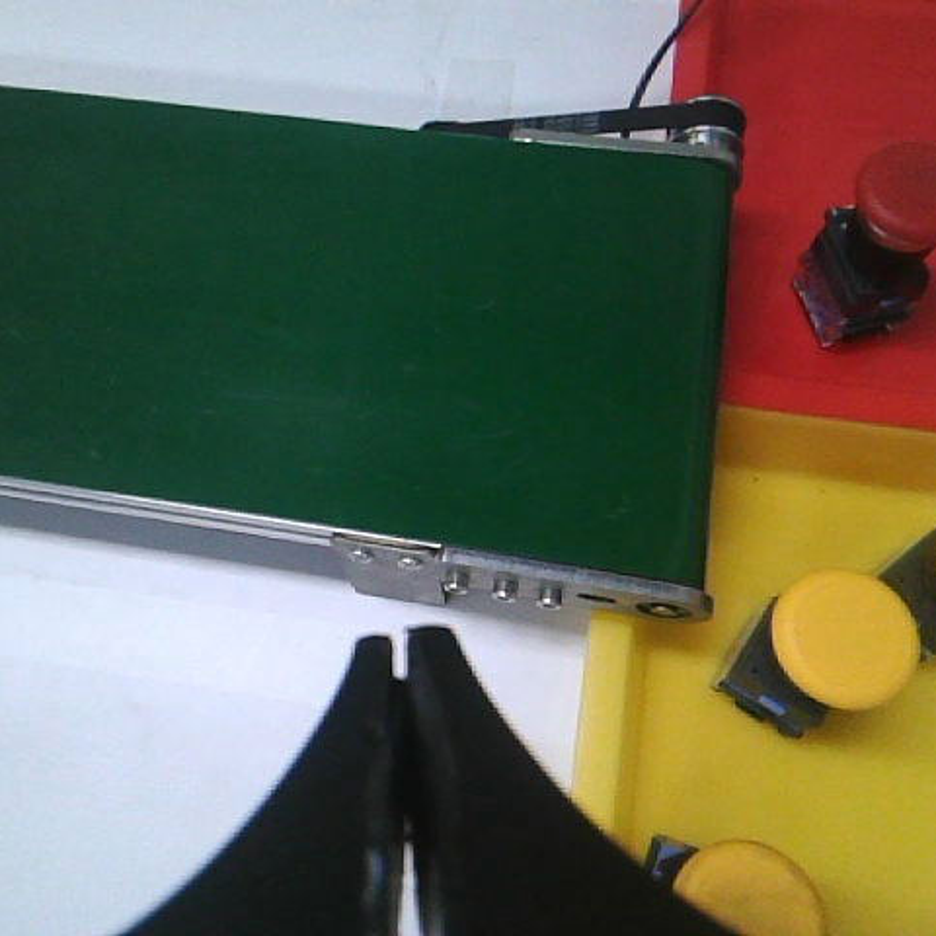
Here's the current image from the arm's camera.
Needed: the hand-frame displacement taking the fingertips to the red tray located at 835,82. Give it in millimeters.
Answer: 186 to the right, 71 up, 355 forward
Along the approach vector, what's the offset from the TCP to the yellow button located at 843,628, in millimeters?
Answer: 133
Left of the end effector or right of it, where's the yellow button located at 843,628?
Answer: right
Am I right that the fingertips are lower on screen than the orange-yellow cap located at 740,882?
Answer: no
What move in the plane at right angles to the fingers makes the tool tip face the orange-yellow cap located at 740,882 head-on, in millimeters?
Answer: 83 to the right, 118 down
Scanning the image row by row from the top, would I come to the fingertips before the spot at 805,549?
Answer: no
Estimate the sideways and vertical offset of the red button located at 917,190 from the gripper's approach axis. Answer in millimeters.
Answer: 163 to the right, 38 up
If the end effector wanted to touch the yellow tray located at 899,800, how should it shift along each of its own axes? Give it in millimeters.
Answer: 159 to the right, 147 down, 158 forward
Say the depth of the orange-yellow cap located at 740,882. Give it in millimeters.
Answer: 244
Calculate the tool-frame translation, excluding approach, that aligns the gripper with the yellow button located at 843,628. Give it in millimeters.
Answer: 118 to the right, 69 down
